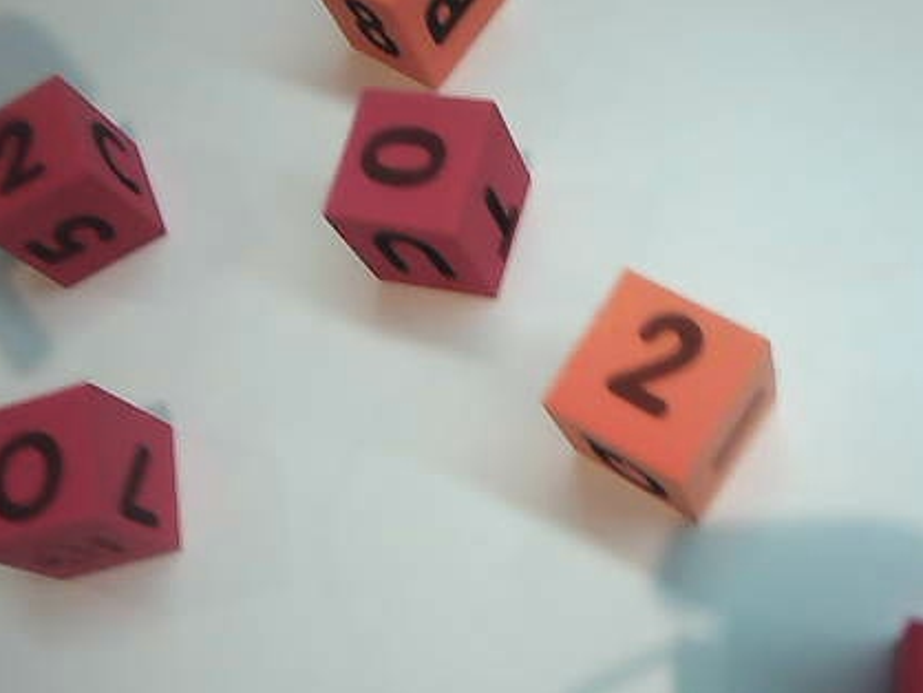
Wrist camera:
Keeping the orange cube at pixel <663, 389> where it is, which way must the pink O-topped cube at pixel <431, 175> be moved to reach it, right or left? right
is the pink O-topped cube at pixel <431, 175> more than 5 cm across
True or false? true
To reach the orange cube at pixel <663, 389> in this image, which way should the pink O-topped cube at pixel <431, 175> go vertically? down
